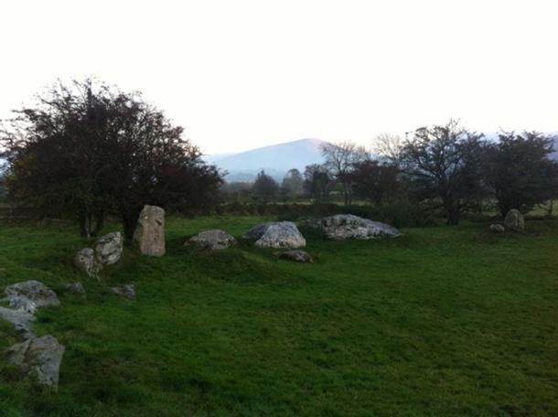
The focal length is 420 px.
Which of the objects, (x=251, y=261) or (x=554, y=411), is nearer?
(x=554, y=411)

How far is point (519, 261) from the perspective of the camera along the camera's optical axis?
1684cm

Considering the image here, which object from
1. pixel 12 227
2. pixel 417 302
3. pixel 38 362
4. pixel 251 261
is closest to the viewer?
pixel 38 362

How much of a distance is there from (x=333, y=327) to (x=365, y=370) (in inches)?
80.9

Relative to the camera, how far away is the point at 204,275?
1310cm

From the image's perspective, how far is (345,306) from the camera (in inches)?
422

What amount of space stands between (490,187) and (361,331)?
70.2 feet

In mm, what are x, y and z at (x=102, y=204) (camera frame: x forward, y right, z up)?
(15664, -6609, 155)

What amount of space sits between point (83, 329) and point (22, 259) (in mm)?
5650

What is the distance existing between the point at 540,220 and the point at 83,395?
28.0 meters

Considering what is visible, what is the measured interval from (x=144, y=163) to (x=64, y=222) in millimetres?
10146

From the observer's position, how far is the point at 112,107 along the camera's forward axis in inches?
613

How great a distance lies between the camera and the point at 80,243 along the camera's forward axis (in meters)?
13.2

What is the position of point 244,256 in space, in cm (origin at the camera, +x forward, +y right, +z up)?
(1445, -119, -166)

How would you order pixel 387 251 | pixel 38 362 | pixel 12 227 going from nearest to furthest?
pixel 38 362 < pixel 387 251 < pixel 12 227

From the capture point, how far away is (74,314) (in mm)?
8531

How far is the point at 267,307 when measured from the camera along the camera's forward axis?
10500 millimetres

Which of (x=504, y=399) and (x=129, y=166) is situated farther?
(x=129, y=166)

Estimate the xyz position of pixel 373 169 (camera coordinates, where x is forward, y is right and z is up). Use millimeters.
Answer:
(34031, 7720, 3170)

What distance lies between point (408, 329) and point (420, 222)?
61.6 feet

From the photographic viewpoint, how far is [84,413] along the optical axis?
5.07 meters

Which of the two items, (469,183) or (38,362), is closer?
(38,362)

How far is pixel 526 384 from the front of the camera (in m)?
6.91
